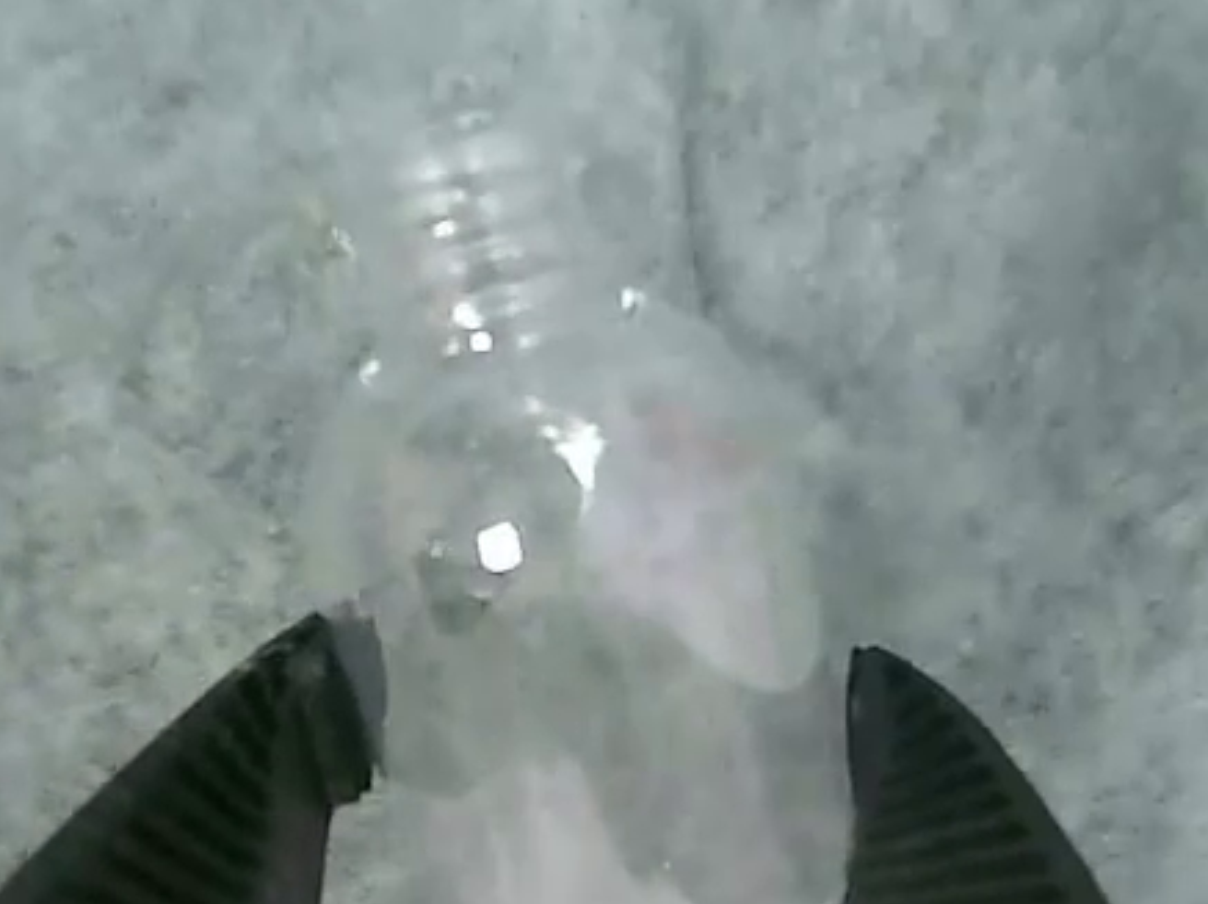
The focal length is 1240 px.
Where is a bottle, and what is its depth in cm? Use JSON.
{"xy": [559, 504], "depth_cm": 12.0}
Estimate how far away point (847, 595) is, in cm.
13.7
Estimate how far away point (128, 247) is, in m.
0.12
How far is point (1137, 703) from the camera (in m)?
0.15
